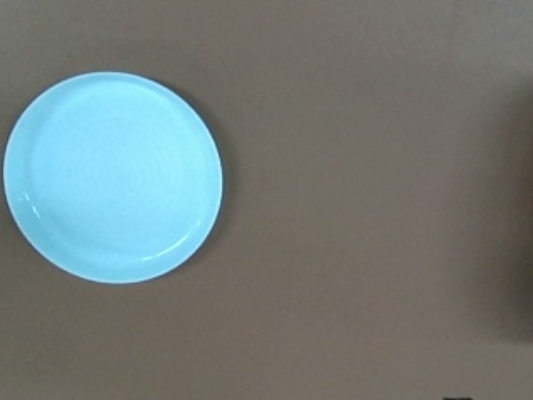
Q1. What depth does the camera see the blue plate at?
A: 0.93 m B: 0.34 m C: 1.54 m D: 0.57 m
A1. D

Q2. What's the blue plate's width?
A: 0.19 m B: 0.27 m
A2. A

